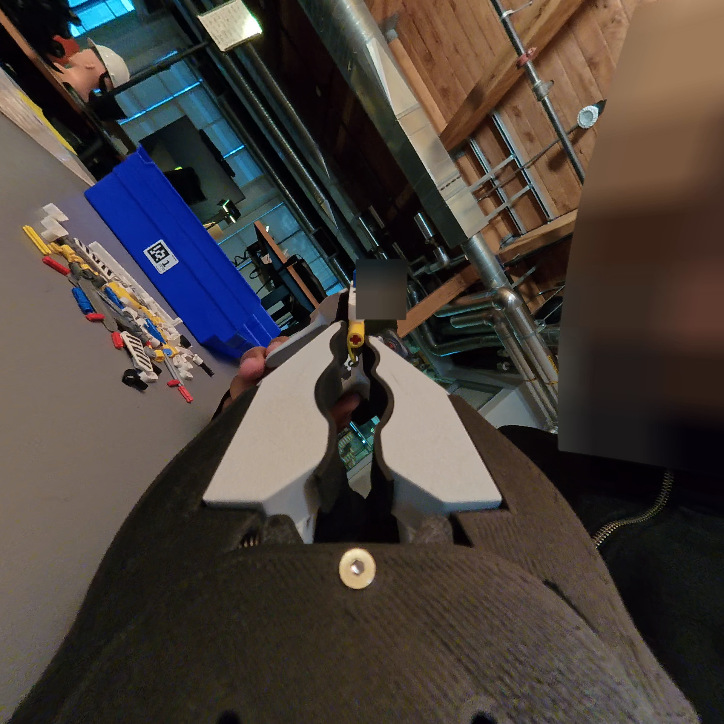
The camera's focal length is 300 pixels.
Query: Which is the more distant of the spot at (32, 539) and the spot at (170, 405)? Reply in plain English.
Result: Looking at the spot at (32, 539) and the spot at (170, 405), the one further back is the spot at (170, 405).
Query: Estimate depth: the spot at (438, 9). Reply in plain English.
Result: In this image, the depth of the spot at (438, 9) is roughly 2530 millimetres.
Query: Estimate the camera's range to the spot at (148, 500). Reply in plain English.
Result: As far as I can tell, the spot at (148, 500) is 64 millimetres from the camera.
